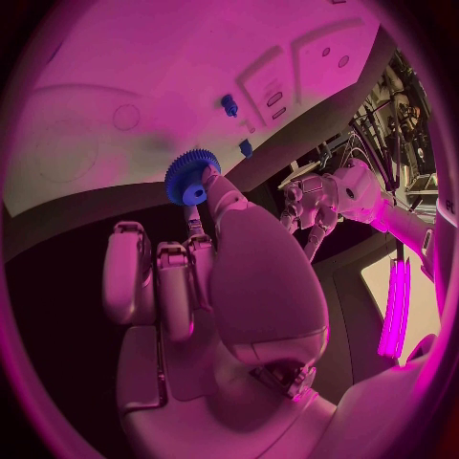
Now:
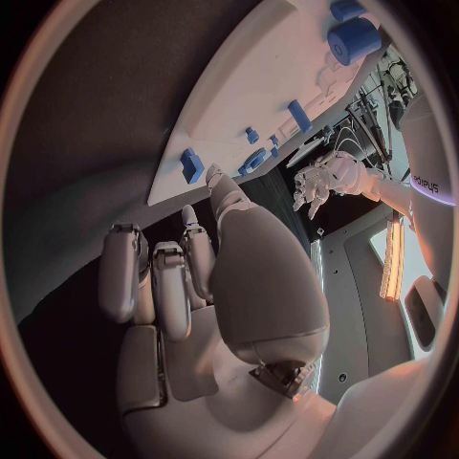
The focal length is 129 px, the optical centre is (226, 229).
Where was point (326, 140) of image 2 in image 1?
[322, 164]
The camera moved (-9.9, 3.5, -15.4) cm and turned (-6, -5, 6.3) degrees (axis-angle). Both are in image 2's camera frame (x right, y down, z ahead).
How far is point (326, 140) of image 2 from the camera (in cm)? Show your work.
In image 1: (322, 164)
Lens distortion: too large to triangulate
Depth by eye: about 108.6 cm
